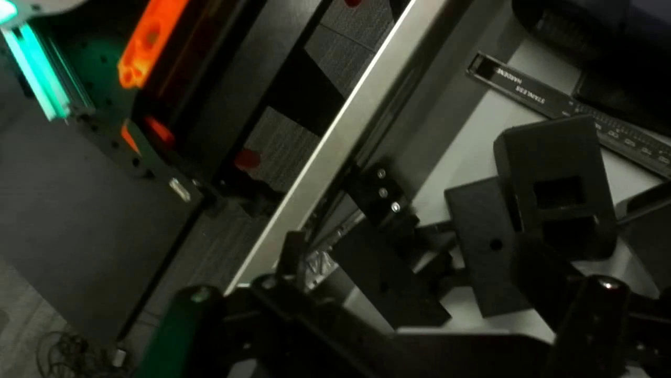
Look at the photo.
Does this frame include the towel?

no

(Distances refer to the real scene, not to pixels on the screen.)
What distance is there between the point at (187, 32) and the point at (249, 231)? Reply in plain English.

Straight line: 36.9 inches.

Compare the depth of the point at (232, 302) and the point at (352, 266); which is closer to the camera? Reply in plain English.

It looks like the point at (232, 302) is nearer.

Give a pixel on any block, and its distance along the optical axis in inches. Write "n/a" for anything that's not in the picture.

(484, 263), 8.6 inches

